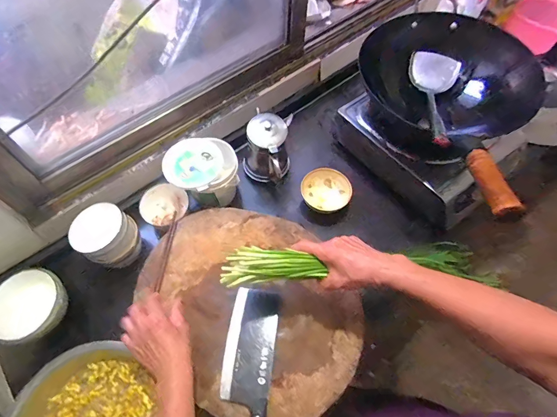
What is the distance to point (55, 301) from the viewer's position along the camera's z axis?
61.0cm

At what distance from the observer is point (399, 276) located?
0.450 meters

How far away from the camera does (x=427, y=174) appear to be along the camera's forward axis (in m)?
0.717

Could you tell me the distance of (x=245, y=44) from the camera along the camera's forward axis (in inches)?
39.53

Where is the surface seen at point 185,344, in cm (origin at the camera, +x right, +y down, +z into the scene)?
(-13.6, 19.8, 46.9)

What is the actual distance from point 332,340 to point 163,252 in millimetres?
357

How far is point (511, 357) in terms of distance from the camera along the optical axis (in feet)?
1.267

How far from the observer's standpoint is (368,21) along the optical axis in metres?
0.971

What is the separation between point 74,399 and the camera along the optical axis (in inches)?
22.13

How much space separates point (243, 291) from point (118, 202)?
1.063 ft

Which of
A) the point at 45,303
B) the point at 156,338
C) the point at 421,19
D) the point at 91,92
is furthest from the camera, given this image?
the point at 91,92

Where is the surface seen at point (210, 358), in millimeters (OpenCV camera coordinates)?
(-117, 255, 551)

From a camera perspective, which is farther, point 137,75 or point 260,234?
point 137,75

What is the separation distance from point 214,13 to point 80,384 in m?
0.932

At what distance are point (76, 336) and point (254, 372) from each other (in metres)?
0.358

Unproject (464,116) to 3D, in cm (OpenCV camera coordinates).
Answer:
(39.6, -19.7, 72.4)

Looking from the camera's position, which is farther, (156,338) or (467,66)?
(467,66)

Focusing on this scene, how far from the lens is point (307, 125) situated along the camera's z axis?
3.187ft

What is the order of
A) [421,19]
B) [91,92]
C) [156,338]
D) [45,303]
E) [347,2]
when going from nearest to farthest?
[156,338]
[45,303]
[421,19]
[91,92]
[347,2]

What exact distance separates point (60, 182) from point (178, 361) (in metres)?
0.473

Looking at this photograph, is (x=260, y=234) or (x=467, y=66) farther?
(x=467, y=66)

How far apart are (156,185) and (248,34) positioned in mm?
587

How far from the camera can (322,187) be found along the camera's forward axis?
80.0 centimetres
